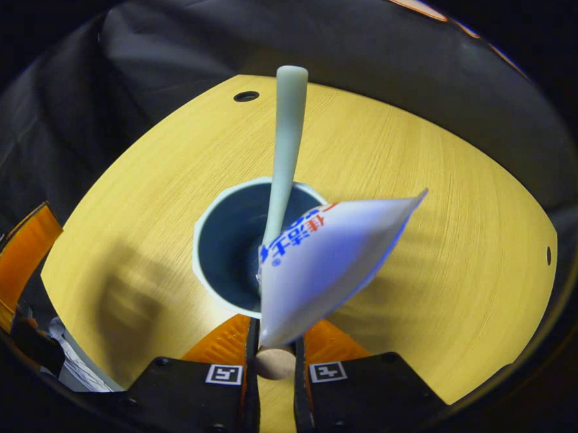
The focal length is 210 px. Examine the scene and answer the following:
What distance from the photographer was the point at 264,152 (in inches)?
9.93

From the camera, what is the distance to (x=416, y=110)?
12.34 inches

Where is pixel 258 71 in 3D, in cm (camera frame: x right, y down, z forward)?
(-6.5, -40.4, 38.8)

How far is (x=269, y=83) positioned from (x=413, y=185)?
35.4 cm

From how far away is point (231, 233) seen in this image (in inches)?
5.64

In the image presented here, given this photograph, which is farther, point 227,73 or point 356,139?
point 227,73

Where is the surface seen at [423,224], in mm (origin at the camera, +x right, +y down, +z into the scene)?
(158, 10, 207)

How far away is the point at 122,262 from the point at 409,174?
0.386 meters

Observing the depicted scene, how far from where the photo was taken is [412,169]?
0.802 ft

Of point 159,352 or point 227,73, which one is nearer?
point 159,352

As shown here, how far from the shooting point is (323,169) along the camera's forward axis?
0.244 m

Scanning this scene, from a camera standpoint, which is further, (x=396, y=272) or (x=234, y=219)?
(x=396, y=272)

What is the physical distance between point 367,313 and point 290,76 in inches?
8.33

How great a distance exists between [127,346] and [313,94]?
20.84 inches

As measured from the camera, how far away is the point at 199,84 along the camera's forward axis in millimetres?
449

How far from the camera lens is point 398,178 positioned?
238 millimetres

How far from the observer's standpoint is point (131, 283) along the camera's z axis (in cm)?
17.5

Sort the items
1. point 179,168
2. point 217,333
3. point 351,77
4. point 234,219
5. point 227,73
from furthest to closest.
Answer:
1. point 227,73
2. point 351,77
3. point 179,168
4. point 234,219
5. point 217,333

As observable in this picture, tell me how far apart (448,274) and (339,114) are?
0.992 feet

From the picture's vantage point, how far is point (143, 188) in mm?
229

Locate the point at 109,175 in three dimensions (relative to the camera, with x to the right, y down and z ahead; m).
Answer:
(-0.303, -0.084, 0.249)

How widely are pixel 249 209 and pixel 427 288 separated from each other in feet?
0.666

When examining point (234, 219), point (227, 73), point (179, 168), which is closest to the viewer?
point (234, 219)
